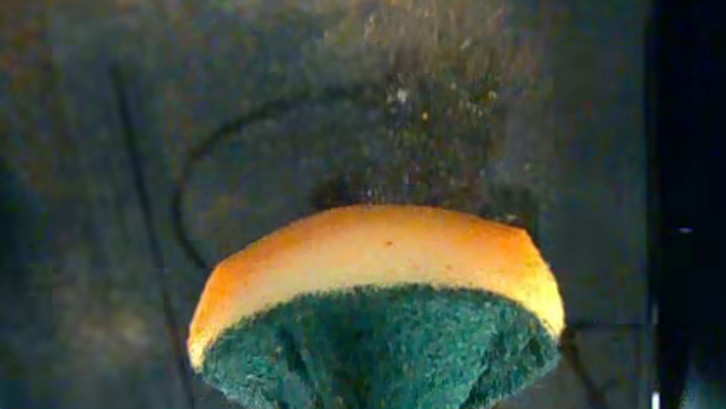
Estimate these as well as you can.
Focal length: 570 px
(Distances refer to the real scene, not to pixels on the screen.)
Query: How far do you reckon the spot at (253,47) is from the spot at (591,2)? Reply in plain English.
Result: distance from the spot at (253,47) to the spot at (591,2) is roughly 0.076m
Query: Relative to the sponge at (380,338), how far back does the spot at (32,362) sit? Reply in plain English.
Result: The depth offset of the spot at (32,362) relative to the sponge at (380,338) is 0.085m.
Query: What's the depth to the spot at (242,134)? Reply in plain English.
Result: The camera sees the spot at (242,134) at a depth of 0.139m.
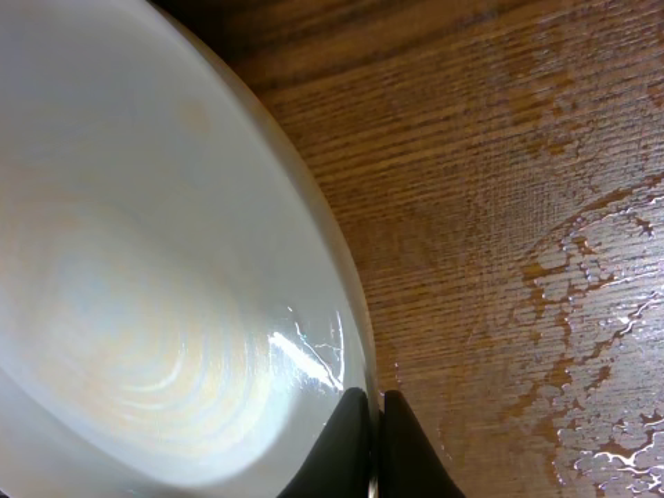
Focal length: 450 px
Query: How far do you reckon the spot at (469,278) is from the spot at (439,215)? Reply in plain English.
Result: distance from the spot at (469,278) to the spot at (439,215) is roughly 0.023m
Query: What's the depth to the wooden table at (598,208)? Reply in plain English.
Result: The camera sees the wooden table at (598,208) at a depth of 0.119m.
